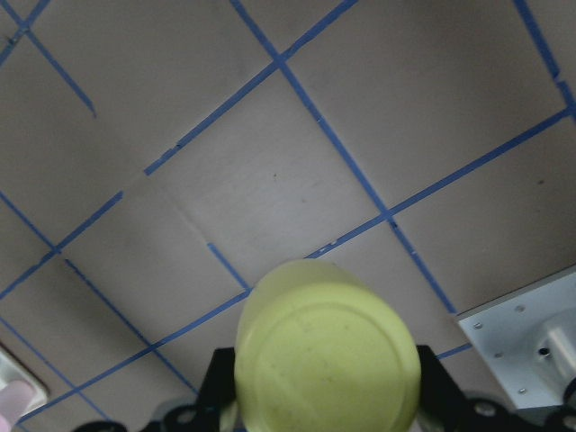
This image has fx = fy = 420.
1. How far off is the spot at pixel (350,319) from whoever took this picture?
It's about 14.0 centimeters away.
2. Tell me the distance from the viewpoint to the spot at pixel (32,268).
About 72.7 centimeters.
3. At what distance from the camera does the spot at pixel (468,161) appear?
About 50.9 centimeters.
